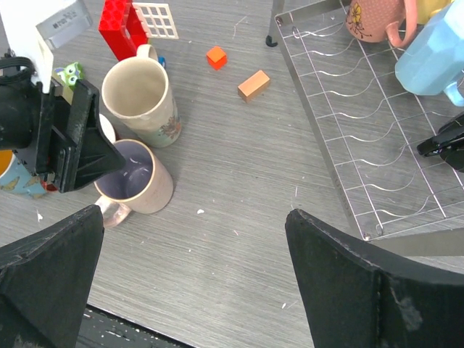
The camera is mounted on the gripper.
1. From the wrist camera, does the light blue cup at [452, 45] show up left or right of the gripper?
right
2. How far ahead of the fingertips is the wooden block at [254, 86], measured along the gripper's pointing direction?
369 millimeters
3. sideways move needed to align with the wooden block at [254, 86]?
right: 94 millimeters
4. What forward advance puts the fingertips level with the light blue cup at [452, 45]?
274 millimeters
